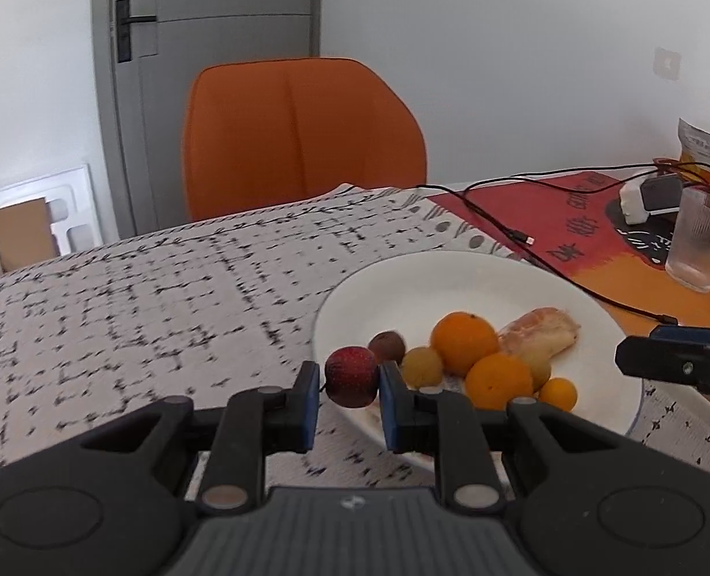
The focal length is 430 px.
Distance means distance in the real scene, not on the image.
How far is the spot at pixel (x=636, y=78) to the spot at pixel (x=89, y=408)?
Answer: 93.8 centimetres.
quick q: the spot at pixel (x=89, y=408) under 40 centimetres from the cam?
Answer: Yes.
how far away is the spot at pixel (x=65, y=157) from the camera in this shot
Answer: 125.4 centimetres.
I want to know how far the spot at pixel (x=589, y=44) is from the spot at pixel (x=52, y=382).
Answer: 99.2 centimetres.
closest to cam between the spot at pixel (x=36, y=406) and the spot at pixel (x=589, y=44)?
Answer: The spot at pixel (x=36, y=406).
